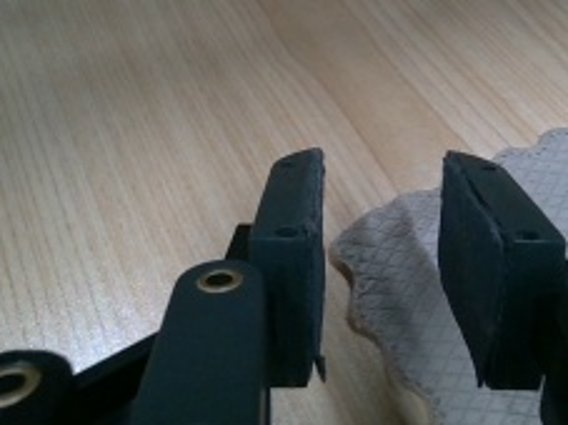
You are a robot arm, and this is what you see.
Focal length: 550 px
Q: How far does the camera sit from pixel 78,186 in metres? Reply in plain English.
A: Its depth is about 0.132 m.
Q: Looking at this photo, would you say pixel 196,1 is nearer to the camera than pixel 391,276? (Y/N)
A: N
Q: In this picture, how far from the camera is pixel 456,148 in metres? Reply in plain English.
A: Roughly 0.127 m from the viewpoint.
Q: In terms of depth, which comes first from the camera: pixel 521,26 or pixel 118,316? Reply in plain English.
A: Pretty sure it's pixel 118,316.
